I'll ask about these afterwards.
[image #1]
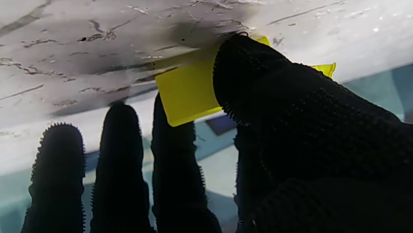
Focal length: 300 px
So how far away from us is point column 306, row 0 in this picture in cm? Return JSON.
{"result_cm": 7.1}
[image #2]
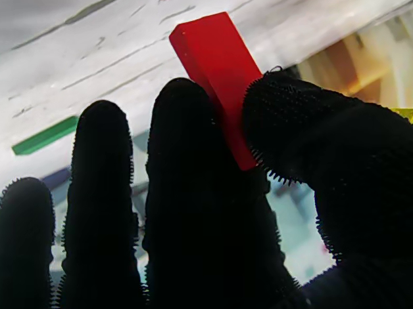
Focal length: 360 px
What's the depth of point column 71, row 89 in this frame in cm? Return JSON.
{"result_cm": 15.8}
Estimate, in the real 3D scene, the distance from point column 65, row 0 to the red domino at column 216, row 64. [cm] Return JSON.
{"result_cm": 4.4}
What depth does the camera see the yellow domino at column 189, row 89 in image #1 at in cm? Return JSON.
{"result_cm": 9.4}
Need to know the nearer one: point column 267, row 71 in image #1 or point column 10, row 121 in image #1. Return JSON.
{"result": "point column 267, row 71 in image #1"}
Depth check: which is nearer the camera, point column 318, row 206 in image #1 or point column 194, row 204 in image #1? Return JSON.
{"result": "point column 318, row 206 in image #1"}
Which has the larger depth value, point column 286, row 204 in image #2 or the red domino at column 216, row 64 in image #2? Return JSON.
{"result": "point column 286, row 204 in image #2"}
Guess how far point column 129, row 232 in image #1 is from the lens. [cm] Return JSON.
{"result_cm": 9.3}
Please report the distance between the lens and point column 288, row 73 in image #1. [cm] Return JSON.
{"result_cm": 6.6}
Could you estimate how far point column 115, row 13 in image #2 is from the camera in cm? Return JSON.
{"result_cm": 10.5}
